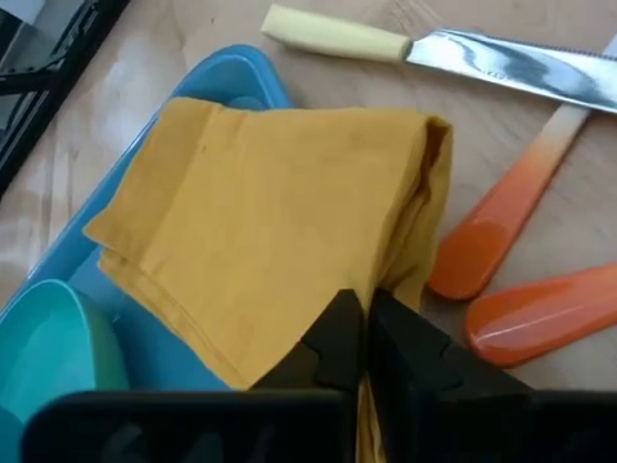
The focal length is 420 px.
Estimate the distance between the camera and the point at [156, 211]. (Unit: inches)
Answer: 8.9
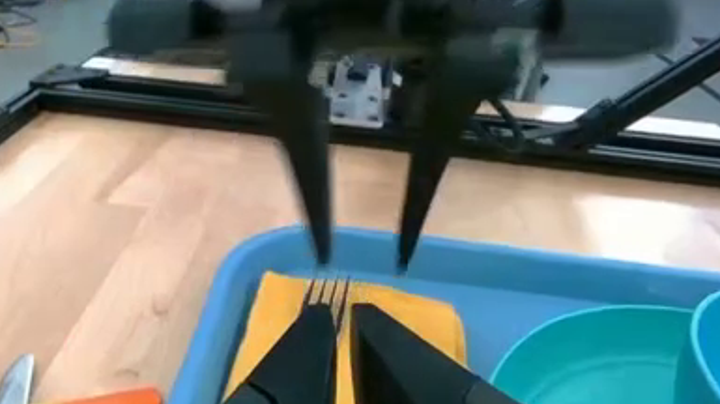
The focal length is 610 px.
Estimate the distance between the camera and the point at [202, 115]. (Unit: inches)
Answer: 22.2
